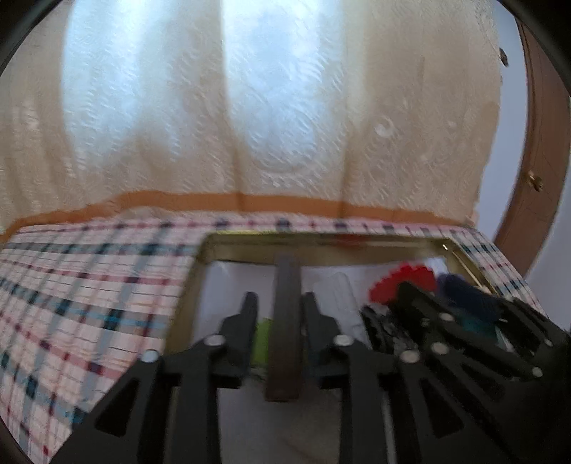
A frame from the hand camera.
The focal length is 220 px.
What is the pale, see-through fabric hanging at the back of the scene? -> A sheer curtain
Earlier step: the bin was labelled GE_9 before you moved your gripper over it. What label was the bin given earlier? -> GE_9
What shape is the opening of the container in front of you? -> Roughly rectangular
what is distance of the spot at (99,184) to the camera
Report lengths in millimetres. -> 256
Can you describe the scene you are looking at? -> An open container holding several small items, including something red and something green, sits on a checked cloth. Dark gripper parts stick into the view over it. Behind it, a pale, sheer curtain hangs in front of a bright window.
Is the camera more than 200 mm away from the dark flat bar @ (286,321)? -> no
